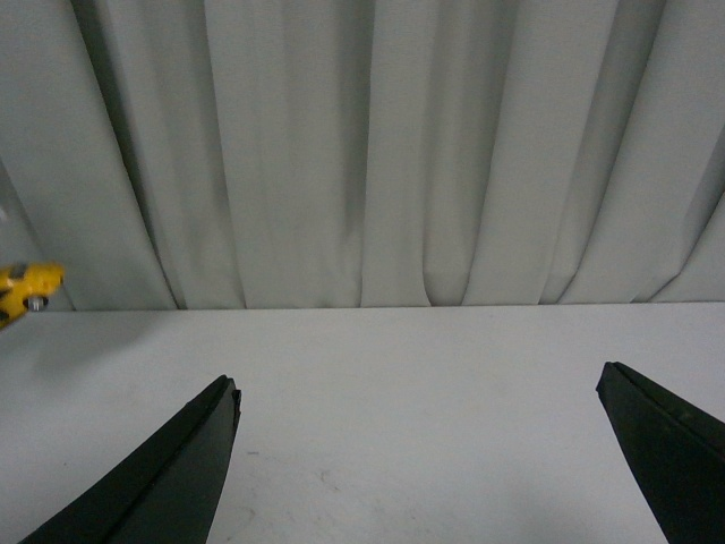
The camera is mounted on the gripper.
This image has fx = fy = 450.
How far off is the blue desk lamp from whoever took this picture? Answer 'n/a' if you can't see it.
n/a

Would you need to slide right to line up with the toy at [25, 290]? Answer 'n/a' if you can't see it.
No

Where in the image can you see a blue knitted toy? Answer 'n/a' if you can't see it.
n/a

